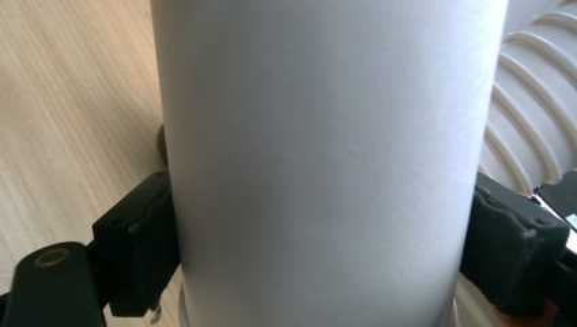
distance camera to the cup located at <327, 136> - 4.7cm
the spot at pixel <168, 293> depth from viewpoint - 16.4cm
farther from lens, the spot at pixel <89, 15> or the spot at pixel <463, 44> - The spot at pixel <89, 15>
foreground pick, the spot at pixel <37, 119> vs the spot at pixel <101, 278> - The spot at pixel <101, 278>
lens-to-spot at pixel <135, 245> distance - 6.1cm
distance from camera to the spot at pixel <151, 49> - 31.3cm
